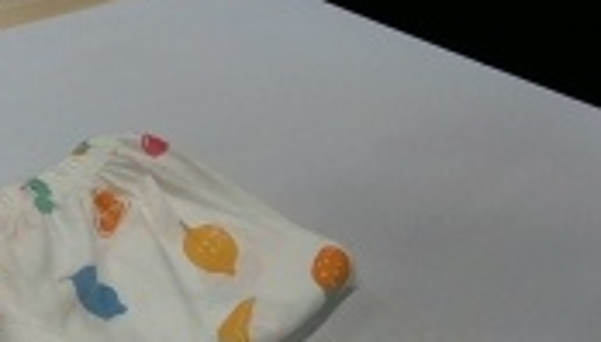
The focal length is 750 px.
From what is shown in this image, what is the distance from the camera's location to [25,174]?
38.4 centimetres

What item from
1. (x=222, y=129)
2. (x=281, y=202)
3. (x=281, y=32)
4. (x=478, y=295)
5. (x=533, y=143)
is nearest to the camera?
(x=478, y=295)

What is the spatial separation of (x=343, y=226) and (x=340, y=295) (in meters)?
0.057

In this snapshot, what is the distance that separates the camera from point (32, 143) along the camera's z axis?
41.0 centimetres

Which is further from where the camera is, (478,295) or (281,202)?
(281,202)

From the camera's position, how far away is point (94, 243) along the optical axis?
32.6cm

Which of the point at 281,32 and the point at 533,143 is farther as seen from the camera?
the point at 281,32

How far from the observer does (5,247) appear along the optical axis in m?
0.303

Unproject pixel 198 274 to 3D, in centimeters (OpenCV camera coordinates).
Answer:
(-4.6, 4.6, 33.0)

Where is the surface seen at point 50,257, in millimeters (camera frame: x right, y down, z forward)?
(-106, 36, 305)

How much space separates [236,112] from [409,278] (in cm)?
17.5

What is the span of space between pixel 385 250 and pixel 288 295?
82mm

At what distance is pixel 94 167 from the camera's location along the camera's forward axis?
36.4 centimetres

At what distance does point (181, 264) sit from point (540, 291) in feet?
0.584

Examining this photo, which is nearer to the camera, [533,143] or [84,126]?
[84,126]

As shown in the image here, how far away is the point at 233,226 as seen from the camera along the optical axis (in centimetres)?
36.1

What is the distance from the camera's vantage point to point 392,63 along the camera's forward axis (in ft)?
1.995

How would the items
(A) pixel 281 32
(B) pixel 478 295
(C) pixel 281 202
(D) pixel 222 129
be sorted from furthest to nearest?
(A) pixel 281 32
(D) pixel 222 129
(C) pixel 281 202
(B) pixel 478 295

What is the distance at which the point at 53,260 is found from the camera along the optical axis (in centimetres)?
30.4

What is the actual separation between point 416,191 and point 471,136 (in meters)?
0.093

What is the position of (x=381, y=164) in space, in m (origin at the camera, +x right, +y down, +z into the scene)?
(0.047, -0.003, 0.467)

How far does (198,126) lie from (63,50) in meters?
0.132

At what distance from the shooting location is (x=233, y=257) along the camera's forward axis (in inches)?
13.61
